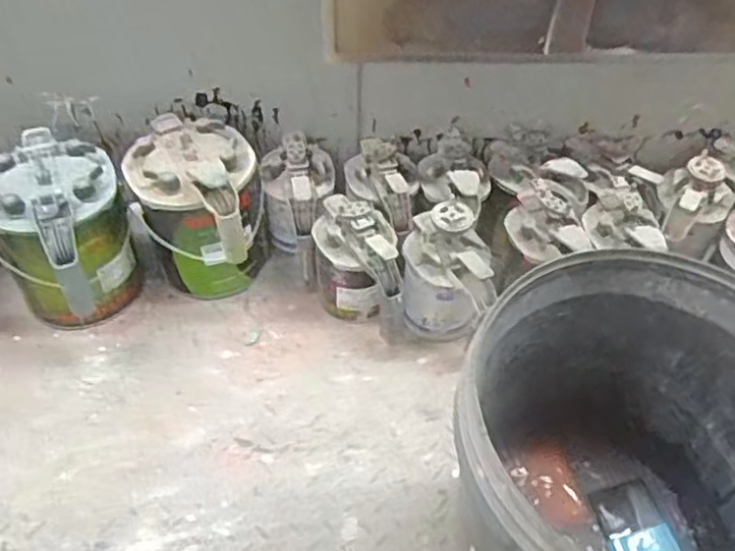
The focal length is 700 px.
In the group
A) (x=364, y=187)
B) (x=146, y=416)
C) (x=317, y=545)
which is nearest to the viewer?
(x=317, y=545)

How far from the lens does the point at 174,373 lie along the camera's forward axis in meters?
0.971

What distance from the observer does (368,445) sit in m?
0.911

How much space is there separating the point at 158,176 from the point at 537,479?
0.595 metres

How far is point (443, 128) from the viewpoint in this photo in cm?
109.0

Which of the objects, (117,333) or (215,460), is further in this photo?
(117,333)

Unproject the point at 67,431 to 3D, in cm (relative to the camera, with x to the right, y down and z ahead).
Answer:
(-37.2, 19.4, 91.6)

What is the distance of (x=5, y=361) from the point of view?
0.968m

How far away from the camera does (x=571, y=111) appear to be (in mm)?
1077

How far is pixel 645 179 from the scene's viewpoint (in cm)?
102.5

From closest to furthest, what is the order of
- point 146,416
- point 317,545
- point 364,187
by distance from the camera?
1. point 317,545
2. point 146,416
3. point 364,187

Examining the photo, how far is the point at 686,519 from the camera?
0.760 m

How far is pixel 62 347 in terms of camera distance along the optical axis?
3.260 ft

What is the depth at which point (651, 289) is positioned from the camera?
2.140 ft

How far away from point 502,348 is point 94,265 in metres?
0.562

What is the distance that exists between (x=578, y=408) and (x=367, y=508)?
0.282m

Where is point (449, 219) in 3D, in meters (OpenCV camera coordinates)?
(0.107, -0.073, 0.902)

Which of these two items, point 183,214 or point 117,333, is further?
point 117,333

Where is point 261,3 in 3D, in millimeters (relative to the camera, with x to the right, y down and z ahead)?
(-143, -371, 956)

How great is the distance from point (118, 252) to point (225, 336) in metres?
0.184

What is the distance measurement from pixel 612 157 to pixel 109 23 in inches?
31.37

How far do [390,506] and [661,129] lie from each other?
730mm
